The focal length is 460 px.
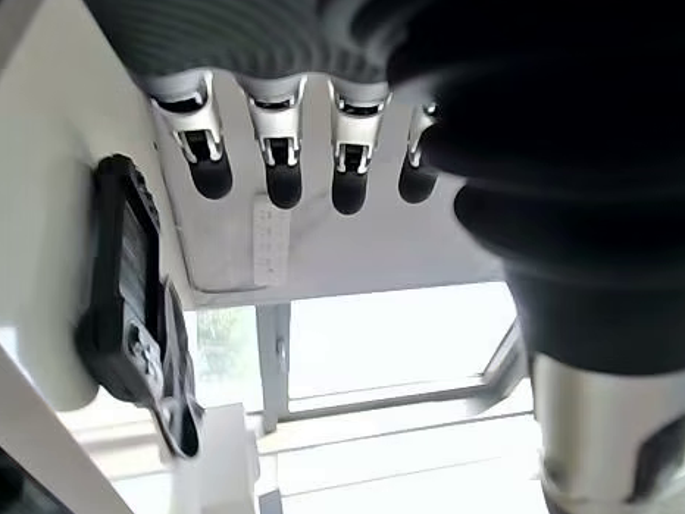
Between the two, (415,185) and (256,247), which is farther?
(256,247)

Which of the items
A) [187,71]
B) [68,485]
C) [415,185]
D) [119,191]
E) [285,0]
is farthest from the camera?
[119,191]

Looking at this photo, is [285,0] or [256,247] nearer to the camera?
[285,0]

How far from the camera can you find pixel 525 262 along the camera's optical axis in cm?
6.1

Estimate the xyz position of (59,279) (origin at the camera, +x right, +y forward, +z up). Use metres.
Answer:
(-0.161, 0.263, -0.013)

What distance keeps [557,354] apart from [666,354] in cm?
1.3

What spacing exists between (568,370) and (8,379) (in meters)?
0.242

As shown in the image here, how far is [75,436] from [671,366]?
29.4cm

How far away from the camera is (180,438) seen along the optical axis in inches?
21.94

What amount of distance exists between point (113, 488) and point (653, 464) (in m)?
0.348

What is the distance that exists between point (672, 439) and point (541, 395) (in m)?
0.020

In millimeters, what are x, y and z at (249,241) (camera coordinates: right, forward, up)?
(-182, 896, 29)

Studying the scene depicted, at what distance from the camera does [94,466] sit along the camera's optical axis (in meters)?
0.282

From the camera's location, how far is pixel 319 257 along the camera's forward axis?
3.187 feet

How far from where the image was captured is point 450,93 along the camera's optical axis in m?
0.063

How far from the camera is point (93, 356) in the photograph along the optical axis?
0.277 meters

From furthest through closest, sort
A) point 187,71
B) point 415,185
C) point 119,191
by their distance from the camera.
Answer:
point 119,191, point 415,185, point 187,71

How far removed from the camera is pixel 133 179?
0.371 metres

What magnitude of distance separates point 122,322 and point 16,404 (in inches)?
2.93

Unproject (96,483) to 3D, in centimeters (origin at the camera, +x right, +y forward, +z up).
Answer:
(-16.7, 29.9, -15.4)

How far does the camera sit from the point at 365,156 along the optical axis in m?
0.163

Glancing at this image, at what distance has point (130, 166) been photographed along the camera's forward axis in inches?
14.76

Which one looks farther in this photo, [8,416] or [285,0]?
[8,416]
